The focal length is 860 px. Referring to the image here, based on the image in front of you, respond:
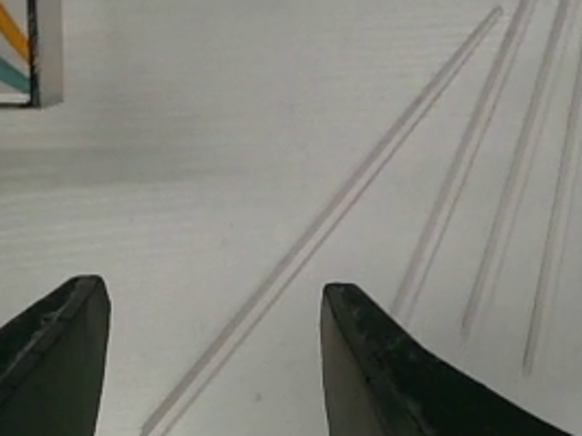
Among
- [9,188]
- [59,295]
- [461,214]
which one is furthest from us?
[461,214]

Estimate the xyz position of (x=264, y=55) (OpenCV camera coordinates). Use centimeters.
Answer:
(-1.1, -6.5, 34.2)

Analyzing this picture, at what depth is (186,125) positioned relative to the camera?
0.342 meters

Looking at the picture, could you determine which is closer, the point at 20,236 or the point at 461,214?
the point at 20,236

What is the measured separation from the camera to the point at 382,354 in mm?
107

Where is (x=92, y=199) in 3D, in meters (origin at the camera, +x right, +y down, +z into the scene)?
(-0.080, -0.008, 0.341)

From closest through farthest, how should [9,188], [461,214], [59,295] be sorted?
[59,295]
[9,188]
[461,214]

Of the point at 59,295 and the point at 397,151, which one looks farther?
the point at 397,151

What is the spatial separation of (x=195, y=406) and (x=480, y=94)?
0.579ft

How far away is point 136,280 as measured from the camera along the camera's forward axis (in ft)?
1.143

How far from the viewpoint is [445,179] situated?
0.360m

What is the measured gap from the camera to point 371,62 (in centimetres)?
34.8

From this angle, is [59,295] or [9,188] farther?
[9,188]

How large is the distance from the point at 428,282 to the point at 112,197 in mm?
137

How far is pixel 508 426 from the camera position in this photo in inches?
3.34

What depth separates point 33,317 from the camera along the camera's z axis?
12.1 centimetres

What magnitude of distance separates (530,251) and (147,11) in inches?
7.43

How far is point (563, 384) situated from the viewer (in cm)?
37.9

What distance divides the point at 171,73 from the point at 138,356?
0.117 meters

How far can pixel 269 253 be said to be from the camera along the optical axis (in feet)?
1.162

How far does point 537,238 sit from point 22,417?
0.304 m

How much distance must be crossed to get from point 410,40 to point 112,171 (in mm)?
132

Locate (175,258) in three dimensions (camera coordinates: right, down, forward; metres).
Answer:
(-0.048, 0.016, 0.349)
